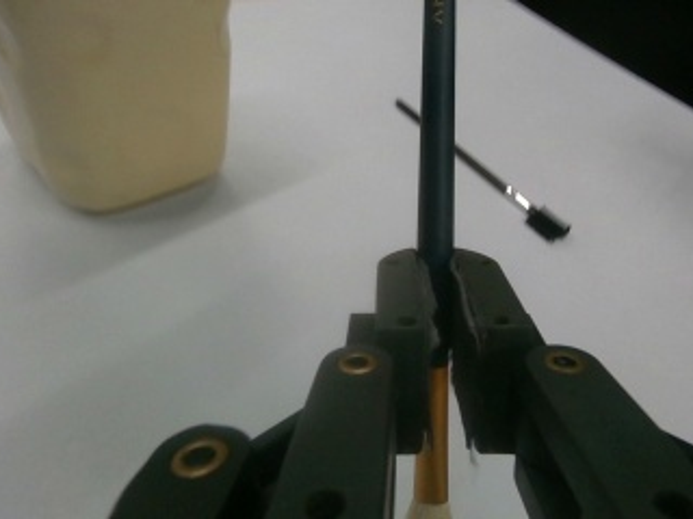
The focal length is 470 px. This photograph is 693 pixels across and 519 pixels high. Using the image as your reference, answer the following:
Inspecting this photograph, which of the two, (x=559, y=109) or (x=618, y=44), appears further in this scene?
(x=618, y=44)

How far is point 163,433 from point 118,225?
0.347ft

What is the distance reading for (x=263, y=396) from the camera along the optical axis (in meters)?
0.192

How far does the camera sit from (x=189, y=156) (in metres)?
0.238

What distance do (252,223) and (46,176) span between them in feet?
0.299

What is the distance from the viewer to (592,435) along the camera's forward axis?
0.175 ft

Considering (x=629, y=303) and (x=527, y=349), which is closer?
(x=527, y=349)

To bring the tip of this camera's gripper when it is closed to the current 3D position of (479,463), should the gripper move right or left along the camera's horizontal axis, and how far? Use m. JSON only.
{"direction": "right", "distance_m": 0.035}

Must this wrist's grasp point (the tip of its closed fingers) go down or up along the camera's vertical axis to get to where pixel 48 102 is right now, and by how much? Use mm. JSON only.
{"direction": "up", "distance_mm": 66}

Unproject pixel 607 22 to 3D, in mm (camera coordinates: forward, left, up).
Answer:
(851, -500, 456)

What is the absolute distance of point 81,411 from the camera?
0.578ft

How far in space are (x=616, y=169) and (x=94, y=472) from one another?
1.313ft

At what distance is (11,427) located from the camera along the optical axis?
0.556 feet

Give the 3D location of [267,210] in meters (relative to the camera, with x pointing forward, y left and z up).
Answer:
(0.259, 0.042, 0.026)

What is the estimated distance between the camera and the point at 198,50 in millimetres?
200

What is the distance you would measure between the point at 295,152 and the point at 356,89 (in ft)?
0.323

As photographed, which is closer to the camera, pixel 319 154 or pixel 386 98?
pixel 319 154

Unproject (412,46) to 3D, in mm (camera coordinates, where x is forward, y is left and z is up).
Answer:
(436, -62, 201)

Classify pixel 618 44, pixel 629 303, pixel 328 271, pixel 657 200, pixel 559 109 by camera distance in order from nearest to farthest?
pixel 328 271 < pixel 629 303 < pixel 657 200 < pixel 559 109 < pixel 618 44

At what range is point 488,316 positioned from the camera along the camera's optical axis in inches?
2.97

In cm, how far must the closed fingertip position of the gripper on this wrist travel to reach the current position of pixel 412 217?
17.3

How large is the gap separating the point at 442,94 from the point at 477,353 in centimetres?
5.1

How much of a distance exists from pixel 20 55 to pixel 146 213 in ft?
0.281

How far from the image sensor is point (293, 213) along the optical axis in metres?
0.262

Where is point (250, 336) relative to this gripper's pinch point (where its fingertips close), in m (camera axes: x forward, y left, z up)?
(0.097, 0.062, -0.026)

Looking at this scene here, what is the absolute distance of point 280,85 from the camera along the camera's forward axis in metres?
0.342

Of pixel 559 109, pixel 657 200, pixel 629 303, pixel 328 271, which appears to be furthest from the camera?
pixel 559 109
